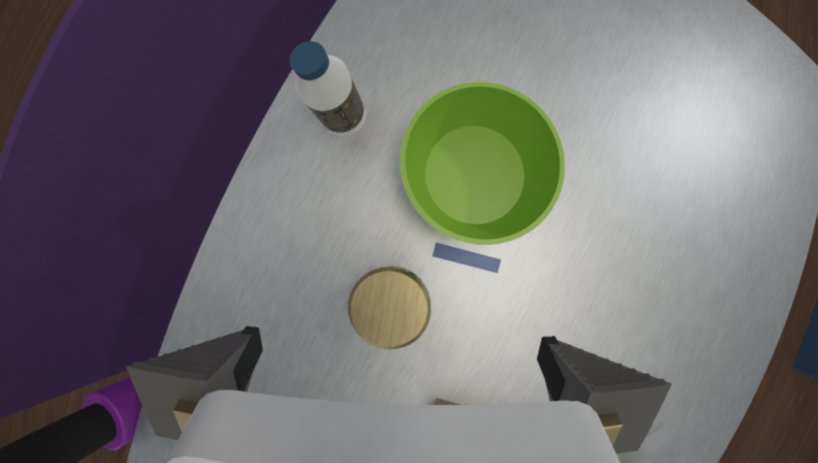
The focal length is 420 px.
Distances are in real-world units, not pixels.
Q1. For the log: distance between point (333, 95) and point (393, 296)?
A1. 0.202 m.

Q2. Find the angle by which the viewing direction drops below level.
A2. 87 deg.

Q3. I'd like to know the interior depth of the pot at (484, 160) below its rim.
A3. 0.073 m.

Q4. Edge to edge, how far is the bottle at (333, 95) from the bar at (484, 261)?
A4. 0.151 m.

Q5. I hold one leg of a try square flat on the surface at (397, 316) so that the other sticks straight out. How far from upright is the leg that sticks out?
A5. 0 deg.

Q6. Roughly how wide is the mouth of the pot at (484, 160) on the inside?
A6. 0.144 m.

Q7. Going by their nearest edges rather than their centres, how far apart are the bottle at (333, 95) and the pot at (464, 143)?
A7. 0.060 m.

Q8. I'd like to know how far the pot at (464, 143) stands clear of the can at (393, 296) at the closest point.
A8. 0.055 m.

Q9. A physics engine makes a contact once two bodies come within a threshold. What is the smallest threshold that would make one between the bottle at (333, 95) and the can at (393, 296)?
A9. 0.151 m.

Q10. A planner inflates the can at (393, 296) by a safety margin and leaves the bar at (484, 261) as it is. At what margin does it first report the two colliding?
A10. 0.026 m.

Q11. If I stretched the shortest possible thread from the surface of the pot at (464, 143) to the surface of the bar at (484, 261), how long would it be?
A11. 0.022 m.

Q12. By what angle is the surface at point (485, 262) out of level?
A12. 0 deg.

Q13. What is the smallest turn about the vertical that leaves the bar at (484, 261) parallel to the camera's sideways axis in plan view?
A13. 15 deg.

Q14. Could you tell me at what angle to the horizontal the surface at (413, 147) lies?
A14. 79 deg.

